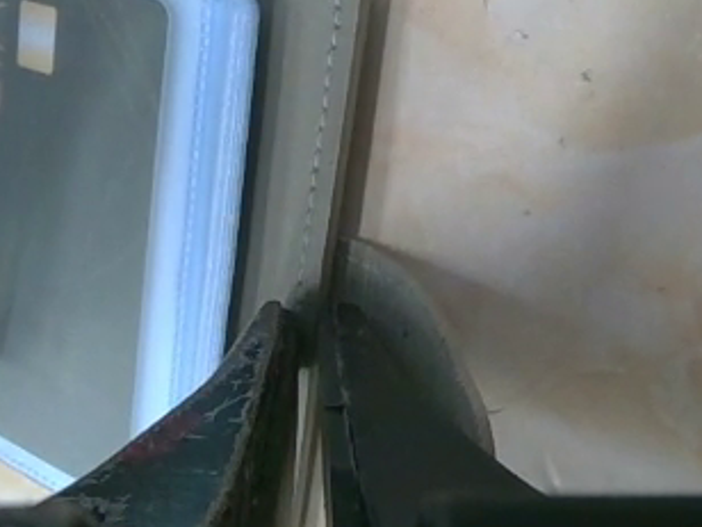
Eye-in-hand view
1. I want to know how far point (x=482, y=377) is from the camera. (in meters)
0.146 m
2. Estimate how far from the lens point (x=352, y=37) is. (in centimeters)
13.7 cm
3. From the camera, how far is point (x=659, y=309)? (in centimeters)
13.0 cm
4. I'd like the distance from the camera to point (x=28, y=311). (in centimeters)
17.3 cm
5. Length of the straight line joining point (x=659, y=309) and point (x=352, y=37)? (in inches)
2.2 in
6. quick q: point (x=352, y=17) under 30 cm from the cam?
Yes
